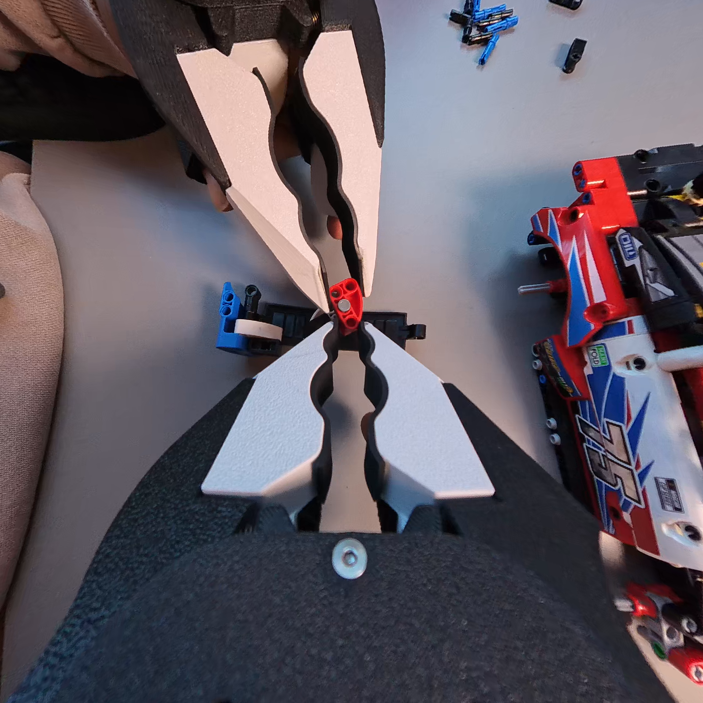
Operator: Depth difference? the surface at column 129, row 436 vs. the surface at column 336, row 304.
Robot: The surface at column 129, row 436 is farther by 2.6cm.
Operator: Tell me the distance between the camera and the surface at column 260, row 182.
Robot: Somewhere near 11.4cm.
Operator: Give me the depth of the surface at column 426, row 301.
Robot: Approximately 18.0cm.
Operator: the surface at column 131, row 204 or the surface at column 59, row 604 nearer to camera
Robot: Going with the surface at column 59, row 604.
